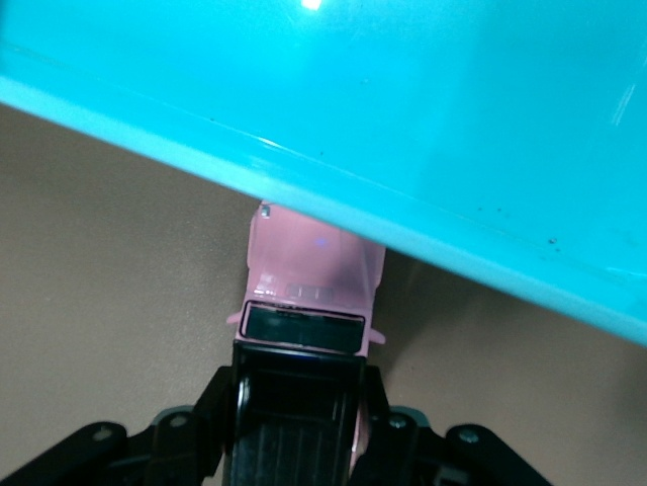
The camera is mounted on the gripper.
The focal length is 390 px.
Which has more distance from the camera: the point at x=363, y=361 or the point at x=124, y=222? The point at x=124, y=222.
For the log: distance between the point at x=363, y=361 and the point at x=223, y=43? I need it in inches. 5.2 inches.
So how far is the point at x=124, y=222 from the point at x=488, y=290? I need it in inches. 6.3 inches.
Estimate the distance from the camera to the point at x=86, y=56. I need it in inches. 6.2 inches.
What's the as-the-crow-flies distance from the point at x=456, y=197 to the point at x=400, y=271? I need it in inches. 1.5 inches.
